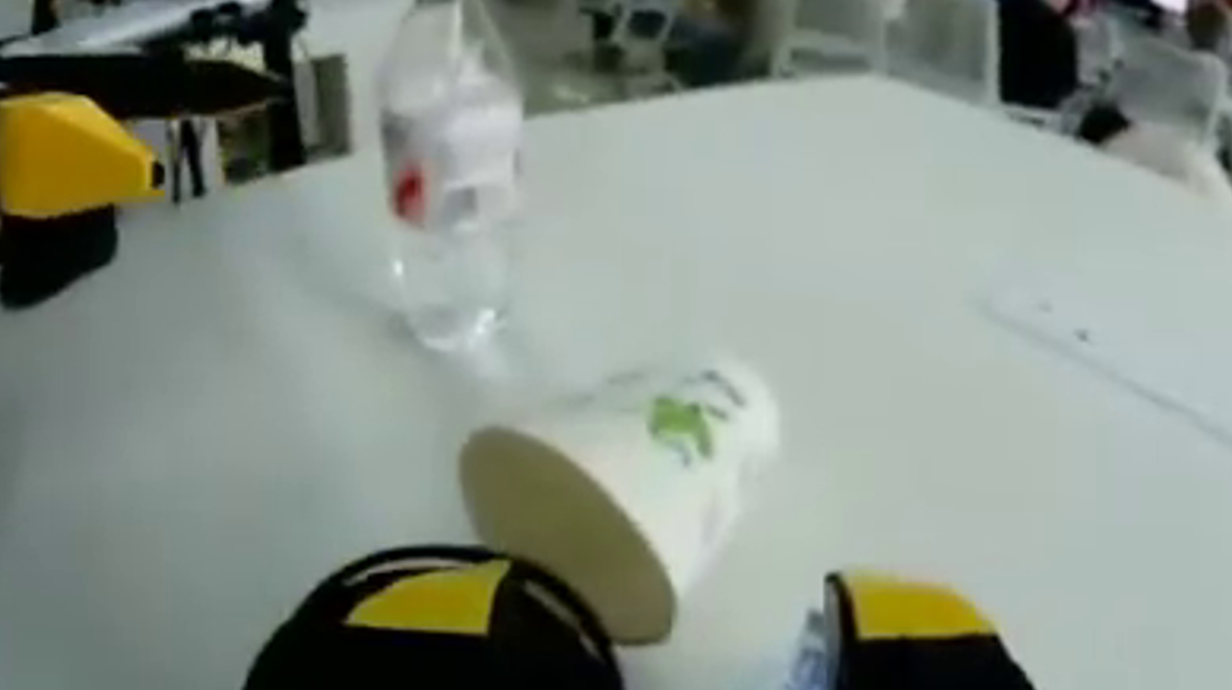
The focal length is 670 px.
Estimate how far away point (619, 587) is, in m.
0.150
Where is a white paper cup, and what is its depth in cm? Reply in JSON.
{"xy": [625, 485], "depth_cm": 14.9}
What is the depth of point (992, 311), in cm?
35.4
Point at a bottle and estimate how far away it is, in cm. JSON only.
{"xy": [448, 90], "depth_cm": 23.8}
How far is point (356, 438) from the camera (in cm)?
23.7
